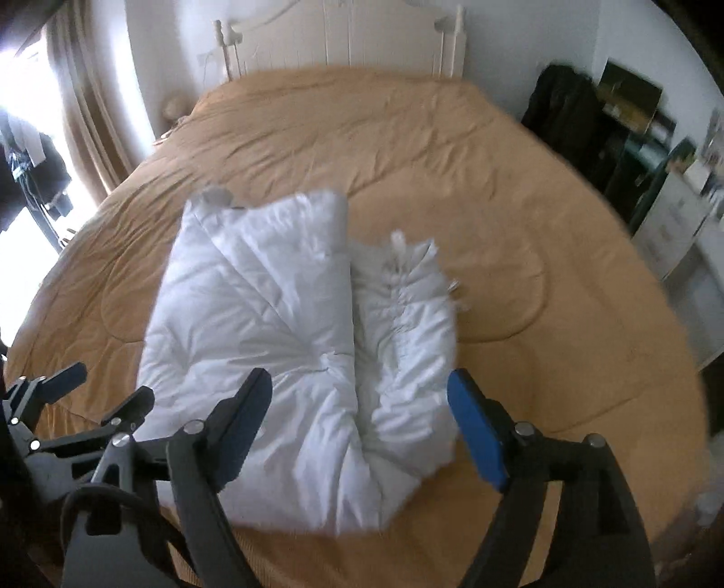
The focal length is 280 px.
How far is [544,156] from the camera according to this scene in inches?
22.38

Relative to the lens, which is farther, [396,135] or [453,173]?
[396,135]

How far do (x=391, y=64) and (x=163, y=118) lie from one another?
1.491m

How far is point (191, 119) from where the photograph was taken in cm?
87.4

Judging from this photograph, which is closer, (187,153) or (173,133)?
(187,153)

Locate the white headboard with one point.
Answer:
[344, 45]

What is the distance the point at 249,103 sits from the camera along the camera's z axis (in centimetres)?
88.6

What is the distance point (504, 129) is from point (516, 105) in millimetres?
1137

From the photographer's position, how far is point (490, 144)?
58.9cm

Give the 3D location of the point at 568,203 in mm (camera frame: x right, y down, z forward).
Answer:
(433, -197, 432)

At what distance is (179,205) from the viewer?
465 millimetres

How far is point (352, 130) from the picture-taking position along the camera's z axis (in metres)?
0.626

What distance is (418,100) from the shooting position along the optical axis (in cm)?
80.8

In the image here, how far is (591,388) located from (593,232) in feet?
1.079

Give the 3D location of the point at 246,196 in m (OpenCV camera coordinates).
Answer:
(-0.213, -0.192, 0.466)

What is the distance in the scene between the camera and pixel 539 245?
0.361 metres

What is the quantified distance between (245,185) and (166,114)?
1.627m

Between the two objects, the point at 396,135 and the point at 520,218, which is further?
the point at 396,135
